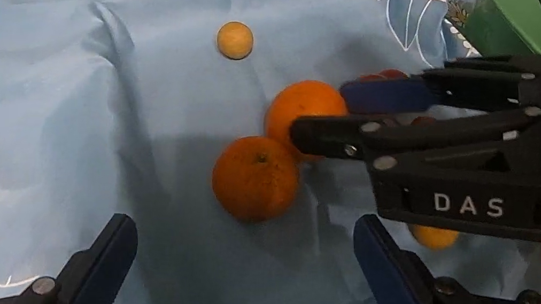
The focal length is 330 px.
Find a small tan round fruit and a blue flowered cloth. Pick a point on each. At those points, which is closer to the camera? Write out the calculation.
Small tan round fruit: at (236, 39), depth ≈ 21.9 cm
Blue flowered cloth: at (60, 88), depth ≈ 17.1 cm
Compare the depths: 17.1 < 21.9
Closer: blue flowered cloth
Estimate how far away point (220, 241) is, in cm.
15.5
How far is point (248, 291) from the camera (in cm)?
14.1
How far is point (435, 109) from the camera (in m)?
0.201
